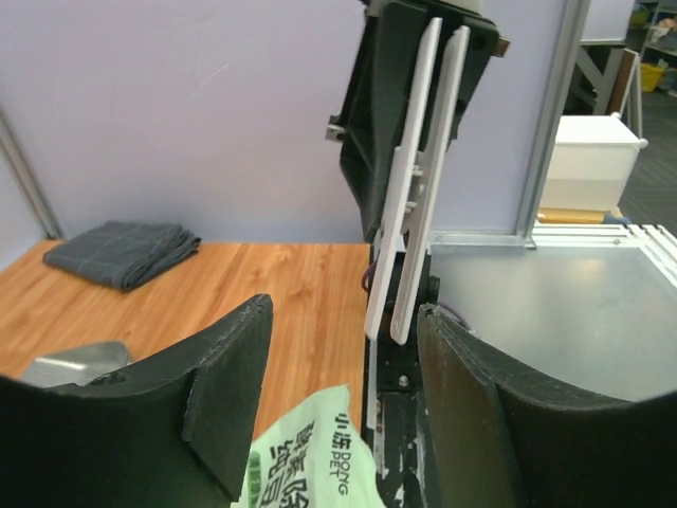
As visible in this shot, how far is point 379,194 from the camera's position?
0.211 metres

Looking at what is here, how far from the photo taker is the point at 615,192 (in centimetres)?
171.2

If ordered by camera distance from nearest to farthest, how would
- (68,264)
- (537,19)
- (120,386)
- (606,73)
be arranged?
(120,386)
(537,19)
(68,264)
(606,73)

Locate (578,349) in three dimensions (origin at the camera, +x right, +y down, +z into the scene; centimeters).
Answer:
(33.0, 13.0, 58.0)

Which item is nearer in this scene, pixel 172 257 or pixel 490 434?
pixel 490 434

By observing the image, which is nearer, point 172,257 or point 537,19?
point 537,19

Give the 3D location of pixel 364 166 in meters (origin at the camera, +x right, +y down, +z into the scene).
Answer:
(0.012, -0.056, 0.255)

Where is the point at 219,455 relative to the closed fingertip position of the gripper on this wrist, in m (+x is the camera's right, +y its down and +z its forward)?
(-0.027, 0.026, -0.057)

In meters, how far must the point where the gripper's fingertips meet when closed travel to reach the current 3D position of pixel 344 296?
0.546

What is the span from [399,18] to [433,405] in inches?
7.14

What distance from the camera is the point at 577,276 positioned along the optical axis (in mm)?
718

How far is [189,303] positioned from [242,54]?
1.403 ft

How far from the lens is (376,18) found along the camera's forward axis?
0.221 meters

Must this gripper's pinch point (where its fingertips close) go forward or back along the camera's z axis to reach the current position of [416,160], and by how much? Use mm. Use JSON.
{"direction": "forward", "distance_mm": 62}

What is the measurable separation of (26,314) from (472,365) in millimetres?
814

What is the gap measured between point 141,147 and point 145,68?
15.3 cm

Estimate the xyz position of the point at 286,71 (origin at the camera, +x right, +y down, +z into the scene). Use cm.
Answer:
(-10.0, -31.7, 70.0)

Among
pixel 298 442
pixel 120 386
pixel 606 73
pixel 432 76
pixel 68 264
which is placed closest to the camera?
pixel 120 386

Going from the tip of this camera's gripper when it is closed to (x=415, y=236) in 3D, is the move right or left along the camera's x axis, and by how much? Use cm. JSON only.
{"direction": "right", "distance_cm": 3.4}

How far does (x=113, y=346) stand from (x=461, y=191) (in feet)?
2.111

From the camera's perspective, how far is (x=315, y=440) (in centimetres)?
30.5

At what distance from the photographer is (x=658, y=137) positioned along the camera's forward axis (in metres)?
3.611

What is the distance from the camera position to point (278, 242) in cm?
89.2

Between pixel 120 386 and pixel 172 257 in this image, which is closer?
pixel 120 386

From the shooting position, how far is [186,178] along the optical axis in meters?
0.832

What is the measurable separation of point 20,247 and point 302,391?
28.50 inches

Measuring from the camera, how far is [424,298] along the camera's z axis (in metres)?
0.508
